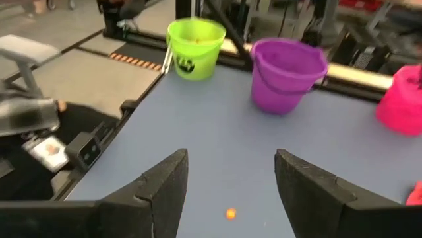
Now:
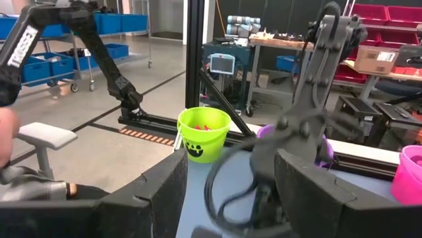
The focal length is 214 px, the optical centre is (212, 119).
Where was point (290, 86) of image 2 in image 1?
[294, 12]
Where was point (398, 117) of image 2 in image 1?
[400, 50]
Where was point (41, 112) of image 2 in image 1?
[17, 31]
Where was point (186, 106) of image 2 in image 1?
[177, 17]
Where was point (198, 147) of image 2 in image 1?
[189, 61]
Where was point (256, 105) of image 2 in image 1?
[255, 33]
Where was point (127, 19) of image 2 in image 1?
out of view
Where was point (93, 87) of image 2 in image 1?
[73, 4]
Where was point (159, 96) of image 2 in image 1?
[149, 19]
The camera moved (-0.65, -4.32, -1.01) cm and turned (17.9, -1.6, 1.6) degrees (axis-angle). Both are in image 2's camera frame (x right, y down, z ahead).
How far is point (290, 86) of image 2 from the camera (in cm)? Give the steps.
Same point in image 1: (294, 12)
Lens distortion: small
Corrected for the turn = (294, 12) rotated by (-17.9, 1.6, -1.6) degrees = (291, 84)
Parallax in y = 84 − 86 = -2 px, too small to triangulate
Depth ≈ 313.7 cm
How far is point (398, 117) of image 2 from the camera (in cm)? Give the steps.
Same point in image 1: (400, 50)
Lens distortion: small
Corrected for the turn = (400, 50) rotated by (-17.9, 1.6, -1.6) degrees = (399, 113)
Parallax in y = 113 − 117 = -4 px, too small to triangulate
Depth ≈ 186.4 cm
